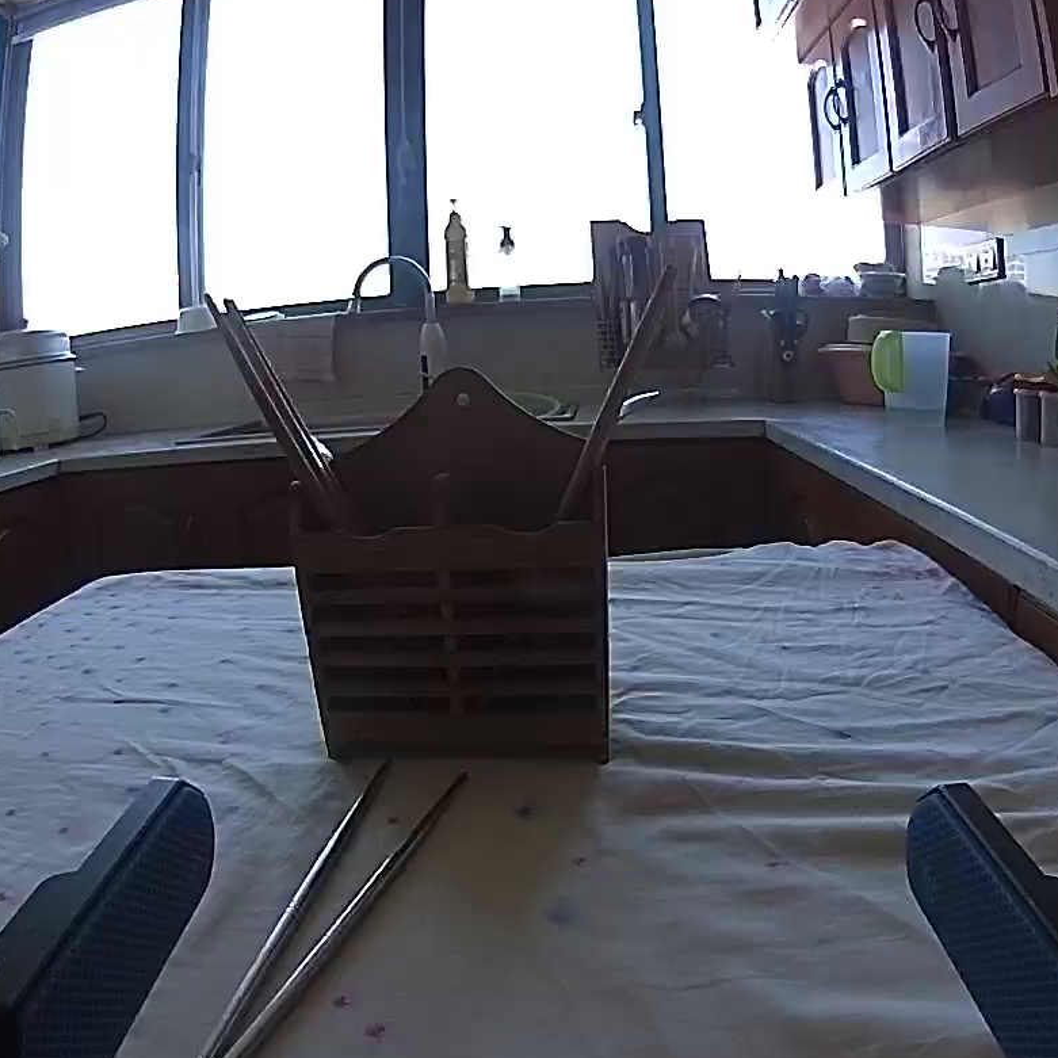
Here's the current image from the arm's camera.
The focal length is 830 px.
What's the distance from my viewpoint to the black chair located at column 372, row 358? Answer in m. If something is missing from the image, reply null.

null

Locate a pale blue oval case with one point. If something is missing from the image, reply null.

null

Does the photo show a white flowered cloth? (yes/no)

yes

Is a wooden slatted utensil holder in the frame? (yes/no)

yes

